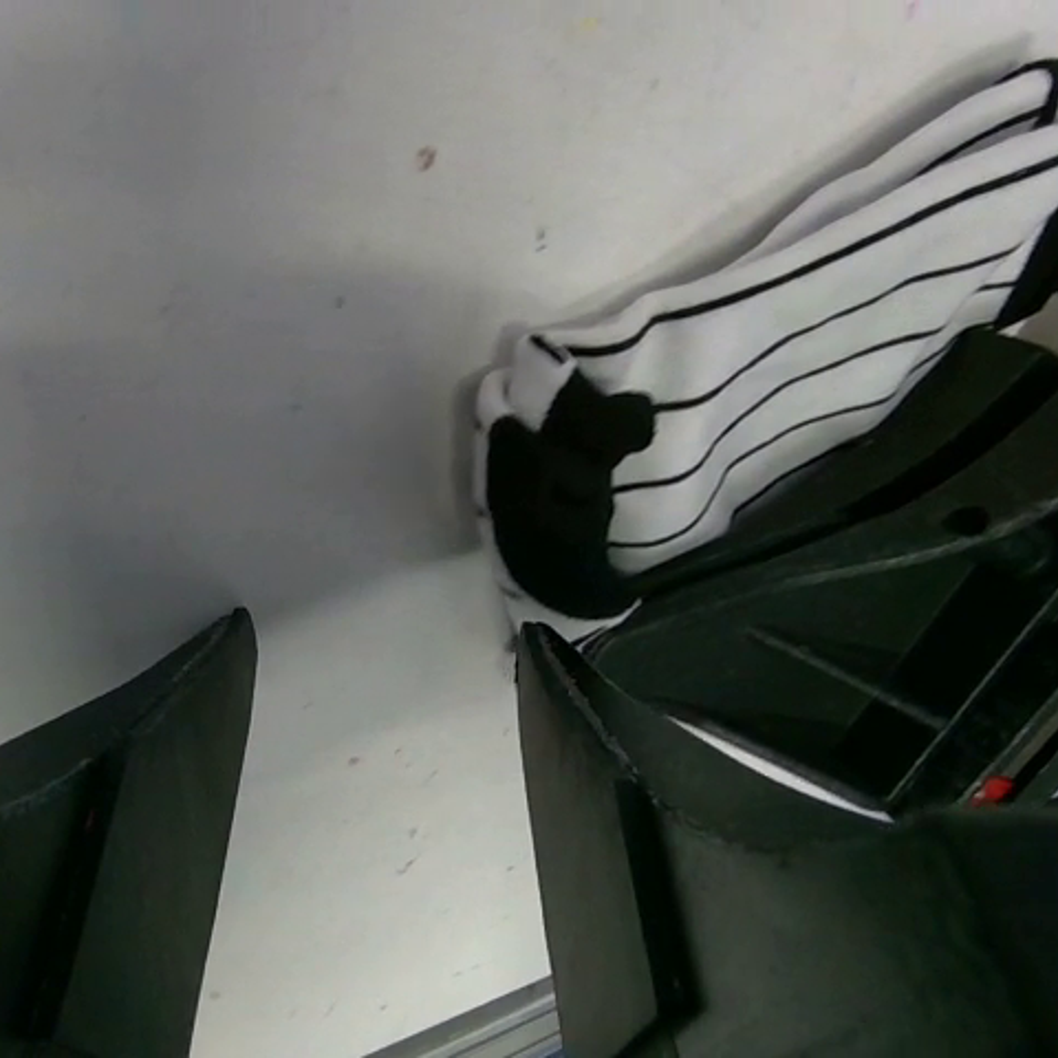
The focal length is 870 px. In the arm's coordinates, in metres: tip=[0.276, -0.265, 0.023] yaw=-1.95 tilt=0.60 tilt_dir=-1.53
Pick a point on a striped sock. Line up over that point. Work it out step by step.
Striped sock: at (796, 309)
Going straight down, the gripper lands at: (343, 588)
Gap right in the picture: about 0.090 m
Gap up in the picture: about 0.040 m
Picture right, in the arm's axes = (cos(yaw), sin(yaw)) = (cos(-1.95), sin(-1.95)) = (-0.370, -0.929)
Picture up, in the arm's axes = (-sin(yaw), cos(yaw)) = (0.929, -0.370)
Move = gap right * picture right + gap up * picture up = 0.090 * (-0.370, -0.929) + 0.040 * (0.929, -0.370) = (0.004, -0.098) m
Goal = tip + move = (0.276, -0.265) + (0.004, -0.098) = (0.280, -0.363) m
Distance to move = sqrt(0.004^2 + (-0.098)^2) = 0.098 m
Lined up before moving (within 0.02 m)? 0.098 >= 0.02, so no
